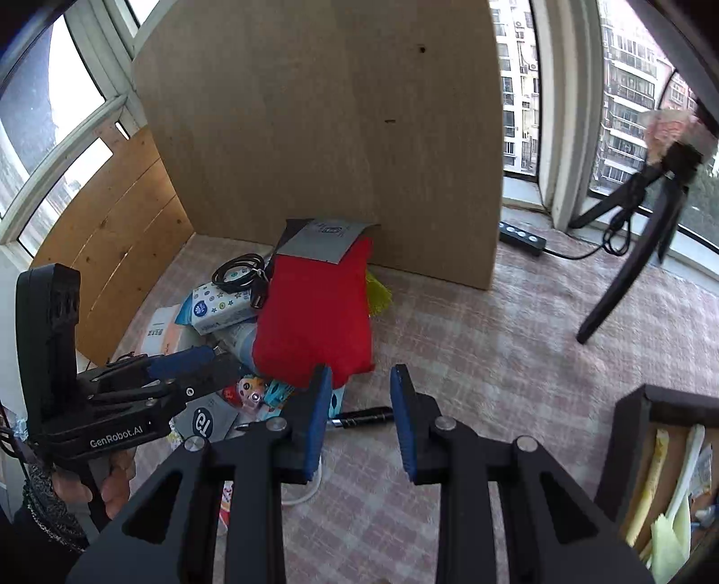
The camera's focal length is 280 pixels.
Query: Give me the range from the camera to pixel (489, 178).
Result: Approx. 16.9 cm.
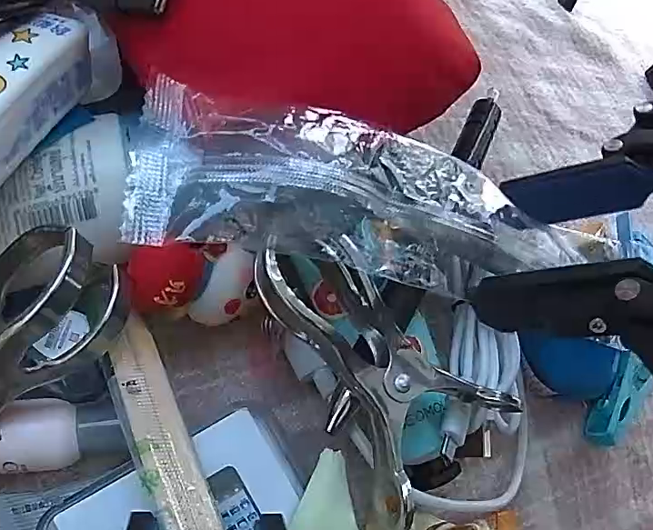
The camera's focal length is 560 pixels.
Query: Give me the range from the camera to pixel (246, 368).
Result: Approx. 16.4 cm.
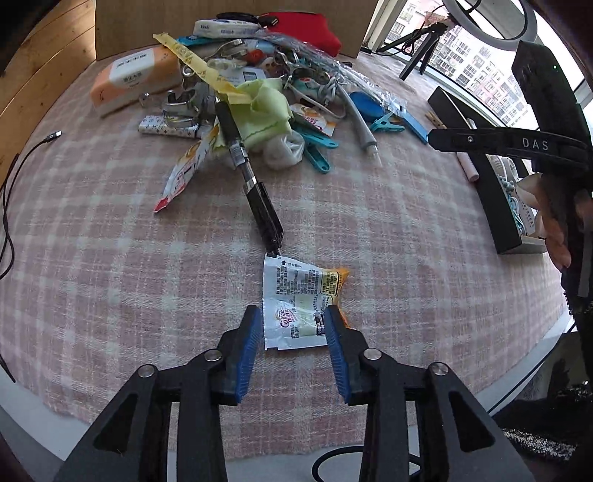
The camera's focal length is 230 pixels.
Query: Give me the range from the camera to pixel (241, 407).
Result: Approx. 12.1 cm.
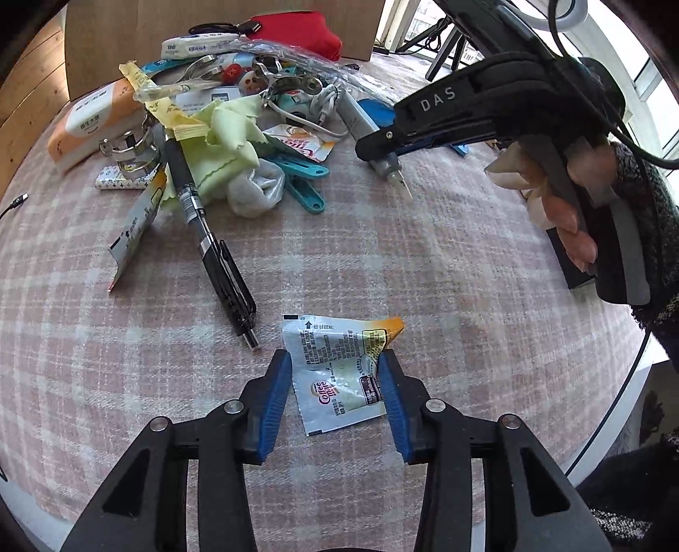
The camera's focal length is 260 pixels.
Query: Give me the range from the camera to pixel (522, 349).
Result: Approx. 15.8 cm.
